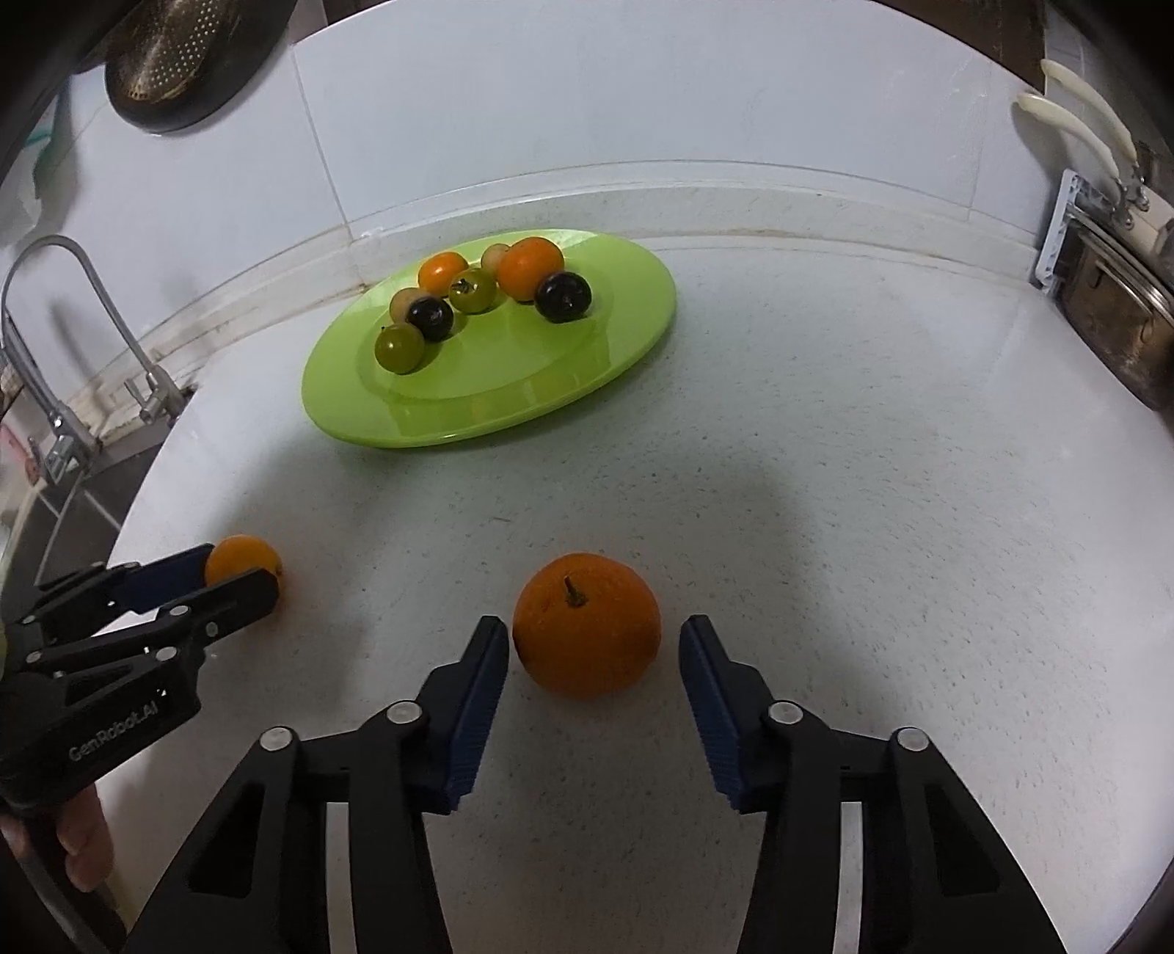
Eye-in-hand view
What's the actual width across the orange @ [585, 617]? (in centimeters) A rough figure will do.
about 4 cm
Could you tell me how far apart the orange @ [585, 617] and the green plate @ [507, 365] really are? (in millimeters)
about 152 mm
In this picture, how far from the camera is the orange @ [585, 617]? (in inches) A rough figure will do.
about 4 in
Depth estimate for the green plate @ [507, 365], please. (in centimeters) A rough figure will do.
about 22 cm
